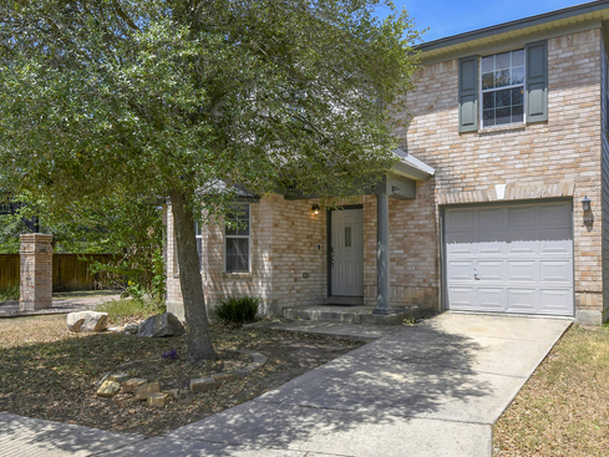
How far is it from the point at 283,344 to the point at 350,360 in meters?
1.72

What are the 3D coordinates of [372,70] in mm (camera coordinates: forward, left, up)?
(7403, -1000, 2305)

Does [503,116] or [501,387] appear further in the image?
[503,116]

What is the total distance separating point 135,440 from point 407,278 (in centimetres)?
784

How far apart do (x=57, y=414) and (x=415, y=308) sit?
7169mm

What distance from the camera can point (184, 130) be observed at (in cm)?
528

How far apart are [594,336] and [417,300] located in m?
3.59

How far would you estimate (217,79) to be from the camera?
6.11 meters

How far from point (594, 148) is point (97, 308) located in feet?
39.7

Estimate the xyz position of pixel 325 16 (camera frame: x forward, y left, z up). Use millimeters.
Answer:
(6918, -290, 2879)

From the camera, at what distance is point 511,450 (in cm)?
408

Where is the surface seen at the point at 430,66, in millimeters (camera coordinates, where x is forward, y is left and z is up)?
(11331, -2813, 3618)

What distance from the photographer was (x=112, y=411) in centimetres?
549

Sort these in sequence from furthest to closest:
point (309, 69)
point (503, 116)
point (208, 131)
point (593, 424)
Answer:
point (503, 116), point (309, 69), point (208, 131), point (593, 424)

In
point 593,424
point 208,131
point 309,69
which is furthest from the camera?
point 309,69

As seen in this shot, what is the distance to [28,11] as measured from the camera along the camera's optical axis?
19.4 ft

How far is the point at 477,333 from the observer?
879 cm

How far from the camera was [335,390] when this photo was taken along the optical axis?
5.82 m

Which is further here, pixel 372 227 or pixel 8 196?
pixel 372 227

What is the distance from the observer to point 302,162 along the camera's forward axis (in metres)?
7.40

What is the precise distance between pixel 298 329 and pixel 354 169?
132 inches

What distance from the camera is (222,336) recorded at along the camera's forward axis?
915 centimetres

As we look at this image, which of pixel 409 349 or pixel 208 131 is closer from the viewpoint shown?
pixel 208 131
